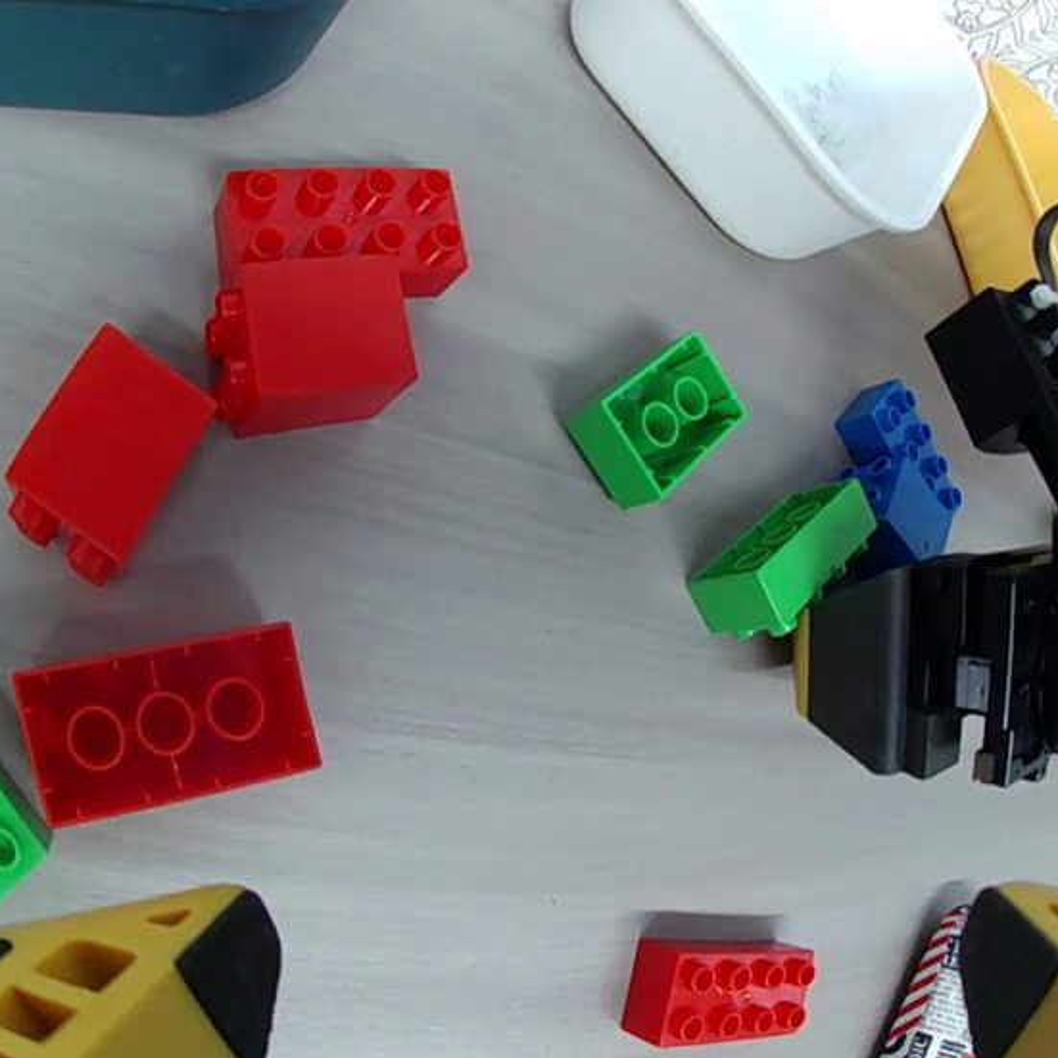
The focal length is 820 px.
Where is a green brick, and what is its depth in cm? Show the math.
Location: (651, 431)
Endpoints: (630, 378), (693, 470)
Size in the image = sqrt((693 - 630)^2 + (470 - 378)^2) = 112 px
Real size: about 3.3 cm
Depth = focal length * real size / size in the image = 820 * 3.3 / 112 = 24.2 cm
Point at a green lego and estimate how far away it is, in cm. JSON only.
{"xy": [769, 577], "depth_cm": 23.4}
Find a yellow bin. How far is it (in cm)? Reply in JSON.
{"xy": [1024, 168], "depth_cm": 34.5}
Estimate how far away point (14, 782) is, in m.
0.136
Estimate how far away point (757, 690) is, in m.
0.271
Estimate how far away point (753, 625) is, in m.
0.242
